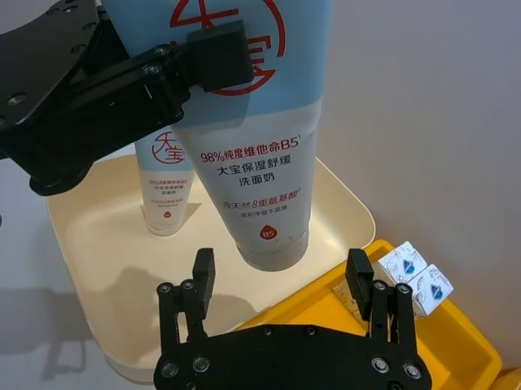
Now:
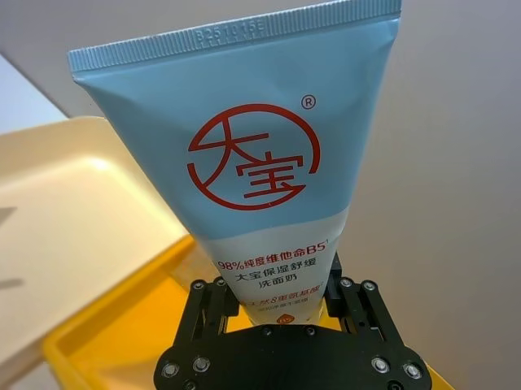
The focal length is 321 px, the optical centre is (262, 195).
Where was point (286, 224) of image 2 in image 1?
moved
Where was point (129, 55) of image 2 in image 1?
moved
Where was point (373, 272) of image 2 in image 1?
out of view
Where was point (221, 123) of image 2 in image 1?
moved
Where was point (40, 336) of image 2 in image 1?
[235, 328]
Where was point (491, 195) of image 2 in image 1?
out of view
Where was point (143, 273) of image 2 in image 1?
[318, 284]
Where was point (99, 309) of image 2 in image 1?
[280, 313]
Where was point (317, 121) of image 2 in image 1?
moved
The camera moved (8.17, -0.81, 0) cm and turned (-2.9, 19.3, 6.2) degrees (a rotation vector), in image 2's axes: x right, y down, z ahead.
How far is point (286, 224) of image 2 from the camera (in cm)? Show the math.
In image 1: it moved, so can't triangulate
Estimated depth ≈ 11.1 cm
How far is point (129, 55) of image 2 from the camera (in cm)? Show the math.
In image 1: it moved, so can't triangulate
Estimated depth ≈ 7.0 cm
